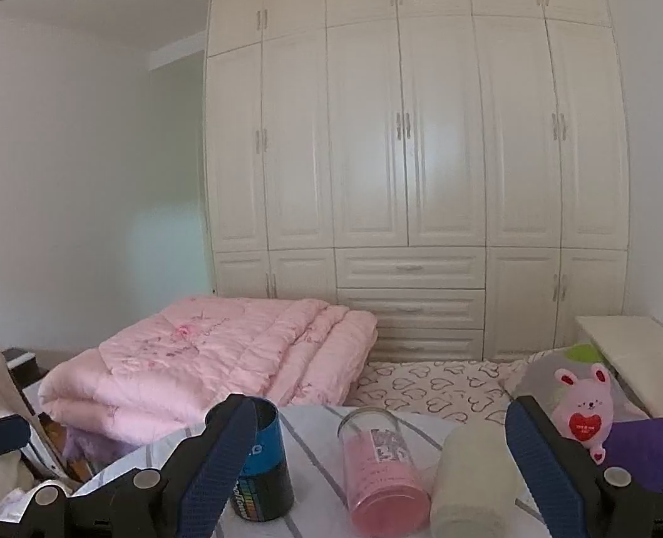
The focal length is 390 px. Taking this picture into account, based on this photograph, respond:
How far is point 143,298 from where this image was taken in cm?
281.3

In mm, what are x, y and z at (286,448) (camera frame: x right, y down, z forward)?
(-57, 207, 414)

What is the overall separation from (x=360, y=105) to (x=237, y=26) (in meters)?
0.999

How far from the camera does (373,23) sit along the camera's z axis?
1.779 metres

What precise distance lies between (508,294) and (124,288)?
2609 mm

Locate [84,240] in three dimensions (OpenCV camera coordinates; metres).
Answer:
(-1.747, -0.233, 2.312)

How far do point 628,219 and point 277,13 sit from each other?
7.422 ft

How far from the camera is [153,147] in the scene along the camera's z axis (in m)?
2.932

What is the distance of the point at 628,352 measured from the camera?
1003mm

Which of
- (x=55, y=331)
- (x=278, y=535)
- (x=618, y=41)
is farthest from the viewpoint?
(x=55, y=331)

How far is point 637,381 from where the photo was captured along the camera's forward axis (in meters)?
0.812

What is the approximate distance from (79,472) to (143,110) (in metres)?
2.778

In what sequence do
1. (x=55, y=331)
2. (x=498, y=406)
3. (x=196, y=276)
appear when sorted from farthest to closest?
1. (x=196, y=276)
2. (x=55, y=331)
3. (x=498, y=406)

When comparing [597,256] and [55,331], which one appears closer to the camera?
[597,256]

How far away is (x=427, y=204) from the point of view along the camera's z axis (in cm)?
187.2

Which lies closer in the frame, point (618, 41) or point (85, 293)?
point (618, 41)

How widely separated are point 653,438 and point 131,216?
3.209m

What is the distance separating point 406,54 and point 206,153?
128.0 cm

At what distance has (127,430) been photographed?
0.904 meters

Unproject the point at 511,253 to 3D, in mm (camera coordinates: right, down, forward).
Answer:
(889, -88, 1773)

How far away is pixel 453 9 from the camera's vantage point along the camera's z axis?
163.7 cm

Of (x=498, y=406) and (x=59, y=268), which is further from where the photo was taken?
(x=59, y=268)

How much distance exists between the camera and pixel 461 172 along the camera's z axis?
5.876 ft
